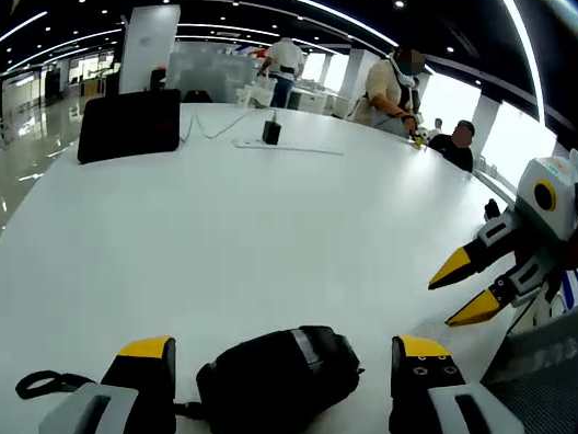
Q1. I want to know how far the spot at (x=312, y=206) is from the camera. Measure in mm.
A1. 366 mm

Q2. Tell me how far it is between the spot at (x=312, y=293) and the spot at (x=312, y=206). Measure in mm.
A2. 168 mm

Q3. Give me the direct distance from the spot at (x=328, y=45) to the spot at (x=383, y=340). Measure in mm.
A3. 7201 mm

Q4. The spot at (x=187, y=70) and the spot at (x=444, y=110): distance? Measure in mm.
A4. 5781 mm

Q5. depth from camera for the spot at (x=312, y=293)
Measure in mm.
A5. 227 mm

